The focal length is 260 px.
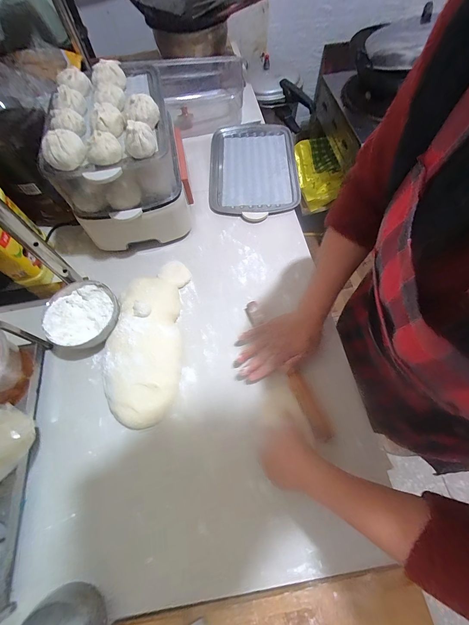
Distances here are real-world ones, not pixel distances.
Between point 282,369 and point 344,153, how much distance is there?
1.322m

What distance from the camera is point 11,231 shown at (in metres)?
0.420

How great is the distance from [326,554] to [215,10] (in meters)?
1.359

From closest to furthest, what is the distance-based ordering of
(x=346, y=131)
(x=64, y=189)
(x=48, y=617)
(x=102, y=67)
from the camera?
(x=48, y=617) → (x=64, y=189) → (x=102, y=67) → (x=346, y=131)

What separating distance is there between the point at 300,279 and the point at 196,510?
1.522 feet

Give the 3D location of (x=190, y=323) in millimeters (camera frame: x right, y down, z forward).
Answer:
(-90, 22, 538)

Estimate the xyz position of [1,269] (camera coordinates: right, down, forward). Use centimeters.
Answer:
(-47.9, -8.9, 53.9)

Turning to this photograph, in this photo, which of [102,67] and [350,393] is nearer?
[350,393]

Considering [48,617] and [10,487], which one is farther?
[10,487]

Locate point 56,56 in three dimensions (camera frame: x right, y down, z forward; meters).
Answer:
(-0.583, -0.837, 0.860)

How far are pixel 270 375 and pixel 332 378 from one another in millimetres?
116

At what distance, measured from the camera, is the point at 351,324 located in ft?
1.957

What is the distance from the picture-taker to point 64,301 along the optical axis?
543mm

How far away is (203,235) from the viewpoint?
645 mm

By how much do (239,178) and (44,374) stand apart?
0.664m

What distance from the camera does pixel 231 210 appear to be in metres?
0.680

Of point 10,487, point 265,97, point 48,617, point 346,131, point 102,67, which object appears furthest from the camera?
point 346,131

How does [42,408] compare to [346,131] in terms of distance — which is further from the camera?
[346,131]

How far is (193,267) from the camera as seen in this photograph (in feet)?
1.991

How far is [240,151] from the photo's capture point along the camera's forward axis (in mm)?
792

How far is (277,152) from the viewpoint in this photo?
76.4cm

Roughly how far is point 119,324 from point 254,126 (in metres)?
0.740

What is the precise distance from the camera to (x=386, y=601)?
35.5 cm
